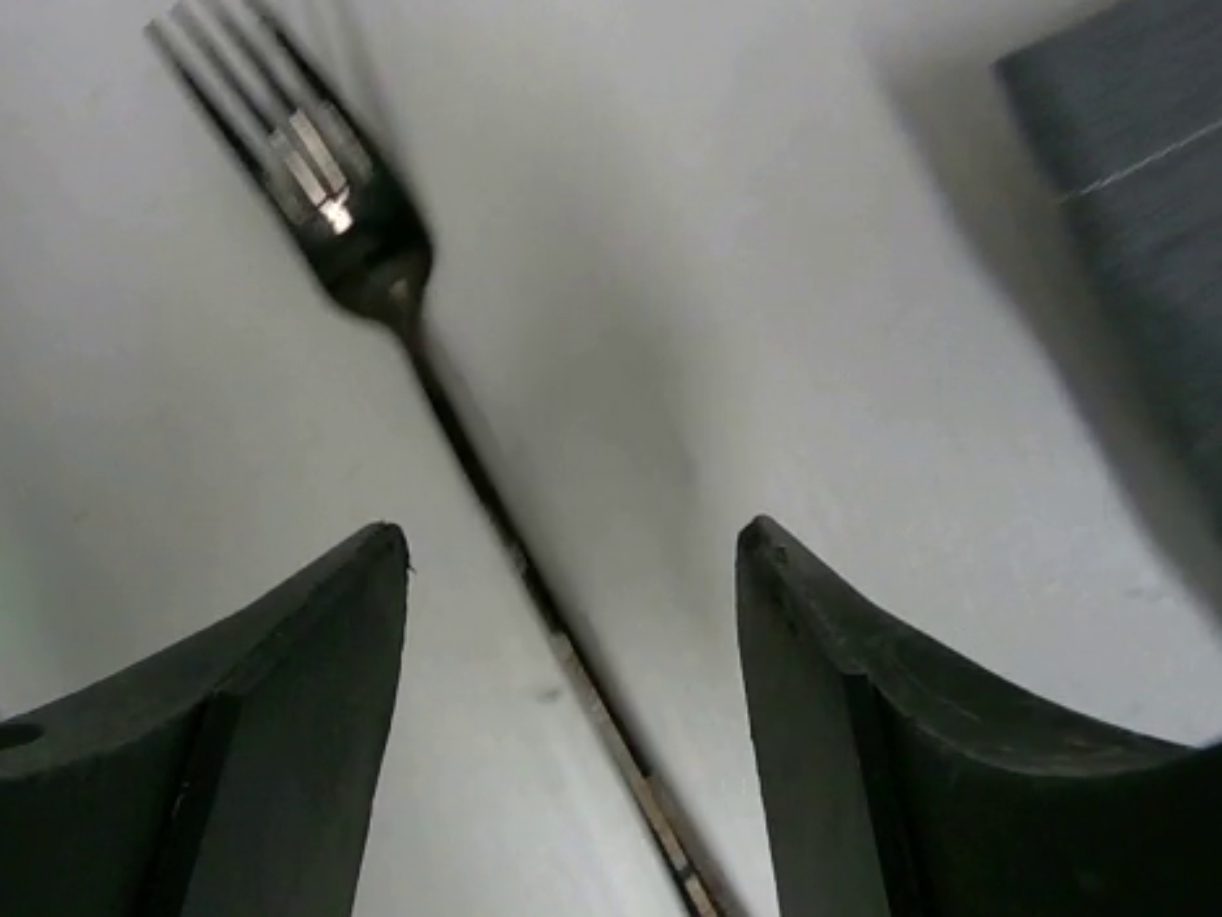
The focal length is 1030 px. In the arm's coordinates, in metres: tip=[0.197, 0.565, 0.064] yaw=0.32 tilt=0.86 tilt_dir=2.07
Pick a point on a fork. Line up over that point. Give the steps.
Fork: pixel (360, 240)
Where the gripper would land: (605, 516)
Offset right in the picture ≈ -0.041 m
Offset up in the picture ≈ 0.048 m
Picture right, in the arm's axes = (cos(yaw), sin(yaw)) = (cos(0.32), sin(0.32)) = (0.949, 0.315)
Picture up, in the arm's axes = (-sin(yaw), cos(yaw)) = (-0.315, 0.949)
Move = offset right · picture right + offset up · picture up = -0.041 · (0.949, 0.315) + 0.048 · (-0.315, 0.949) = (-0.054, 0.033) m
Target = tip + move = (0.197, 0.565) + (-0.054, 0.033) = (0.143, 0.598) m
Distance to move = √((-0.054)² + 0.033²) = 0.063 m
Already lined up (within 0.02 m)? 0.063 ≥ 0.02, so no
